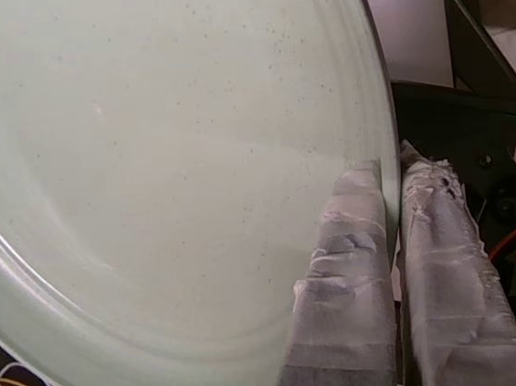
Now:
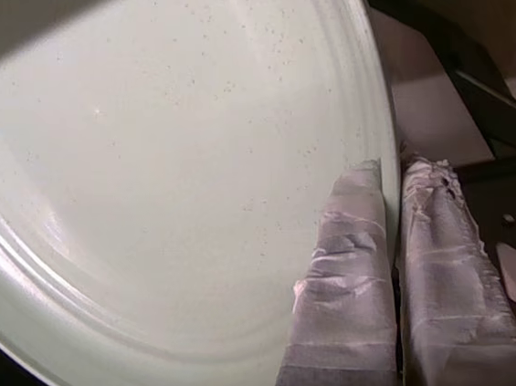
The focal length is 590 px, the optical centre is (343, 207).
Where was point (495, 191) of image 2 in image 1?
[483, 125]
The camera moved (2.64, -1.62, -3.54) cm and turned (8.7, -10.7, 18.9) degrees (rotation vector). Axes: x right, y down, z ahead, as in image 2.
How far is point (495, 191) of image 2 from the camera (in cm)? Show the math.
Match in image 1: (483, 125)
Lens distortion: small
Without the rotation = (483, 125) rotated by (-8.7, 10.7, -18.9) degrees = (579, 150)
Parallax in x = 579 - 495 = 84 px
Pixels from centre = 579 - 343 = 236 px
Depth = (focal length * move right - pixels from centre * move ahead) / parallax = (590 * 2.64 - 236 * (-3.54)) / 84 = (1557.6 - (-835.44)) / 84 = 2393.04 / 84 = 28.5 cm
